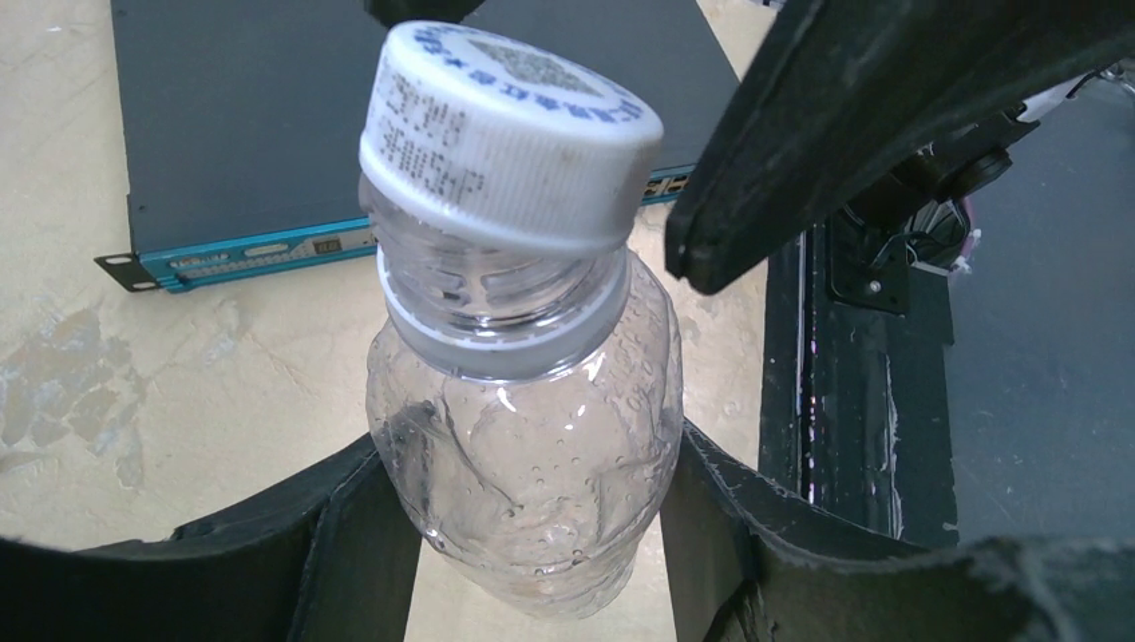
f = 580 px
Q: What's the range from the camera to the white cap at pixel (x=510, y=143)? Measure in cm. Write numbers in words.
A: five centimetres
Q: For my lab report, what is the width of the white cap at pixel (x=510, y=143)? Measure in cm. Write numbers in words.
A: three centimetres
